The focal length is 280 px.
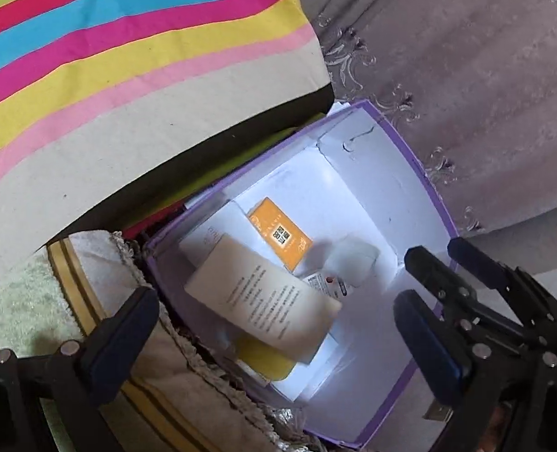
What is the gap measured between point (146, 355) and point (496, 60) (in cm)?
98.6

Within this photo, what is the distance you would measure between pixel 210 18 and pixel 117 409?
336 mm

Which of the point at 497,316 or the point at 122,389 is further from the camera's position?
the point at 497,316

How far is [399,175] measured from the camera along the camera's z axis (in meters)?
0.35

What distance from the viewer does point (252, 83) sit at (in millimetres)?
239

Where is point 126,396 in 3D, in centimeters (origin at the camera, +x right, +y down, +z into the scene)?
(-5.8, 6.7, 8.4)

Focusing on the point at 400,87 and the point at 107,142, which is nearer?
the point at 107,142

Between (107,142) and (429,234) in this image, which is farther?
(429,234)

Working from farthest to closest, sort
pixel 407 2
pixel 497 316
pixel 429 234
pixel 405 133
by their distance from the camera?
pixel 405 133, pixel 407 2, pixel 429 234, pixel 497 316

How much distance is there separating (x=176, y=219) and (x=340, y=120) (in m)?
0.25

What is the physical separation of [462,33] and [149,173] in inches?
36.29

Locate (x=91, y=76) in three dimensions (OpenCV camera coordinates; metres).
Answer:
(-0.147, -0.115, 0.163)

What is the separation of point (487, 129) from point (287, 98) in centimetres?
80.3

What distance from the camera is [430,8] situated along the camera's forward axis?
1.871ft

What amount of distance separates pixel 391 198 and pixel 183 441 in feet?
1.22

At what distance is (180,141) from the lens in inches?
7.47

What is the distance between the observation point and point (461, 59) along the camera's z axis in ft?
2.04

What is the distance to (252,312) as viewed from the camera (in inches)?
7.00

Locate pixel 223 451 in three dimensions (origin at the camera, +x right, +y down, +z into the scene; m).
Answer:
(-0.022, 0.094, 0.089)

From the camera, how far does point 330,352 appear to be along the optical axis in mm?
322

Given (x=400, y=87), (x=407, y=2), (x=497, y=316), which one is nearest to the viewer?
(x=497, y=316)

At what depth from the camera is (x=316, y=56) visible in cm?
29.4

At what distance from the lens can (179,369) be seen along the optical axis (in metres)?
0.12
